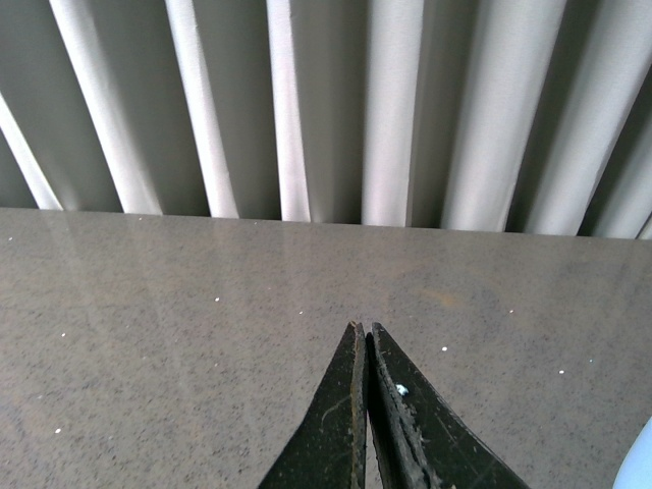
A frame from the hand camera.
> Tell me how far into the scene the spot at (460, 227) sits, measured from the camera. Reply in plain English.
The camera is separated from the spot at (460, 227) by 25.4 inches.
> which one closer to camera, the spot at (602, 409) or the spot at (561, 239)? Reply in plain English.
In the depth comparison of the spot at (602, 409) and the spot at (561, 239), the closer one is the spot at (602, 409).
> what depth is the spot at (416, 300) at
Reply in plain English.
From where the picture was taken, the spot at (416, 300) is about 19.8 inches away.
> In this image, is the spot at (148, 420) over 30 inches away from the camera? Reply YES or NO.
NO
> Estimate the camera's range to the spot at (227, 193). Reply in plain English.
The camera is separated from the spot at (227, 193) by 25.1 inches.
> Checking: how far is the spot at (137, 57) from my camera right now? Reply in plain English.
The spot at (137, 57) sits 21.0 inches from the camera.
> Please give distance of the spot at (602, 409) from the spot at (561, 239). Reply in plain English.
As the crow flies, the spot at (602, 409) to the spot at (561, 239) is 12.3 inches.
